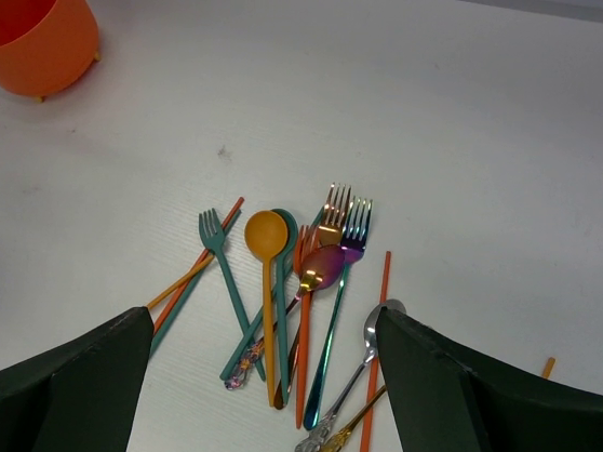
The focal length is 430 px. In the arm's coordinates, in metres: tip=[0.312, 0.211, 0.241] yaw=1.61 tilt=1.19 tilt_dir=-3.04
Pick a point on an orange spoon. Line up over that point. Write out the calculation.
Orange spoon: pixel (266, 231)
Going straight down, the gripper lands at: (309, 370)
Error right in the picture: about -0.035 m
Error up in the picture: about 0.125 m
Picture right, in the arm's axes = (cos(yaw), sin(yaw)) = (cos(1.61), sin(1.61)) = (-0.039, 0.999)
Picture up, in the arm's axes = (-sin(yaw), cos(yaw)) = (-0.999, -0.039)
Move = error right * picture right + error up * picture up = -0.035 * (-0.039, 0.999) + 0.125 * (-0.999, -0.039) = (-0.124, -0.040) m
New position = tip + move = (0.312, 0.211) + (-0.124, -0.040) = (0.188, 0.171) m
Distance to move = sqrt((-0.124)^2 + (-0.040)^2) = 0.130 m
Lined up before moving (within 0.02 m)? 0.130 >= 0.02, so no
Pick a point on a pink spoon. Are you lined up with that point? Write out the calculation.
Pink spoon: pixel (321, 265)
Going straight down, the gripper lands at: (309, 370)
Error right in the picture: about 0.015 m
Error up in the picture: about 0.091 m
Picture right, in the arm's axes = (cos(yaw), sin(yaw)) = (cos(1.61), sin(1.61)) = (-0.039, 0.999)
Picture up, in the arm's axes = (-sin(yaw), cos(yaw)) = (-0.999, -0.039)
Move = error right * picture right + error up * picture up = 0.015 * (-0.039, 0.999) + 0.091 * (-0.999, -0.039) = (-0.091, 0.011) m
New position = tip + move = (0.312, 0.211) + (-0.091, 0.011) = (0.221, 0.222) m
Distance to move = sqrt((-0.091)^2 + 0.011^2) = 0.092 m
Lined up (within 0.02 m)? 0.092 >= 0.02, so no
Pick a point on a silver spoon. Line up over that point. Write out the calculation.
Silver spoon: pixel (365, 360)
Going straight down, the gripper lands at: (309, 370)
Error right in the picture: about 0.048 m
Error up in the picture: about 0.008 m
Picture right, in the arm's axes = (cos(yaw), sin(yaw)) = (cos(1.61), sin(1.61)) = (-0.039, 0.999)
Picture up, in the arm's axes = (-sin(yaw), cos(yaw)) = (-0.999, -0.039)
Move = error right * picture right + error up * picture up = 0.048 * (-0.039, 0.999) + 0.008 * (-0.999, -0.039) = (-0.010, 0.048) m
New position = tip + move = (0.312, 0.211) + (-0.010, 0.048) = (0.302, 0.259) m
Distance to move = sqrt((-0.010)^2 + 0.048^2) = 0.049 m
Lined up before moving (within 0.02 m)? 0.049 >= 0.02, so no
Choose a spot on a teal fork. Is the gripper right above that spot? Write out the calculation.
Teal fork: pixel (212, 231)
Going straight down, the gripper lands at: (309, 370)
Error right in the picture: about -0.090 m
Error up in the picture: about 0.133 m
Picture right, in the arm's axes = (cos(yaw), sin(yaw)) = (cos(1.61), sin(1.61)) = (-0.039, 0.999)
Picture up, in the arm's axes = (-sin(yaw), cos(yaw)) = (-0.999, -0.039)
Move = error right * picture right + error up * picture up = -0.090 * (-0.039, 0.999) + 0.133 * (-0.999, -0.039) = (-0.129, -0.095) m
New position = tip + move = (0.312, 0.211) + (-0.129, -0.095) = (0.183, 0.116) m
Distance to move = sqrt((-0.129)^2 + (-0.095)^2) = 0.160 m
Lined up (within 0.02 m)? 0.160 >= 0.02, so no
